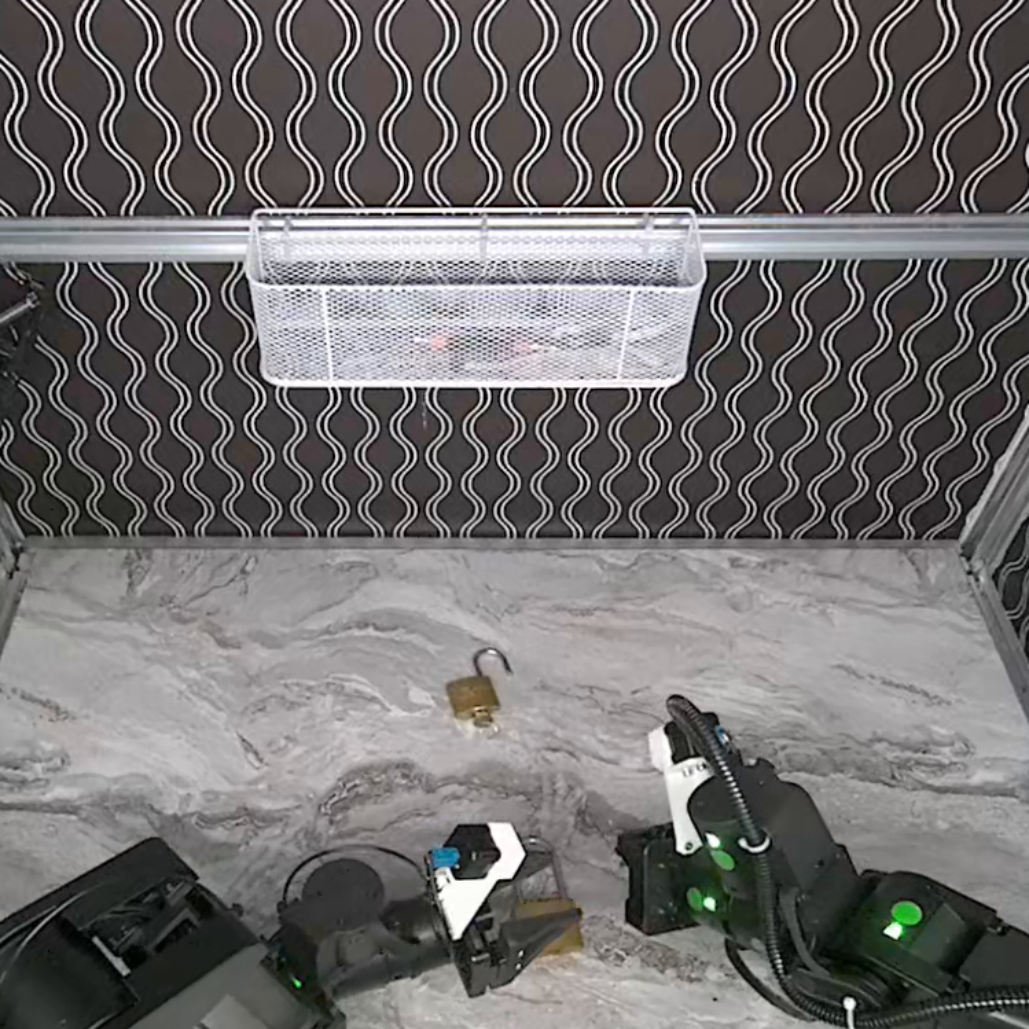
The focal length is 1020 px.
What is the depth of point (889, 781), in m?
1.026
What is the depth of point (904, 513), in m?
1.238
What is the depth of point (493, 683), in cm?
109.5
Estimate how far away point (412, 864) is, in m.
0.661
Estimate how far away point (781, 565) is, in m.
1.215
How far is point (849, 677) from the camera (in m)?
1.111
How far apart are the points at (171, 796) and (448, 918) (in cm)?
37.6
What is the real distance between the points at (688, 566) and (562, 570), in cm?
15.1
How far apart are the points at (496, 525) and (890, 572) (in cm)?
46.6
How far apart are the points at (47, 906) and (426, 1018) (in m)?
0.448
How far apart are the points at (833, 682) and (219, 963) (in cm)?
80.4
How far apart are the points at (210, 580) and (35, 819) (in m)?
0.339
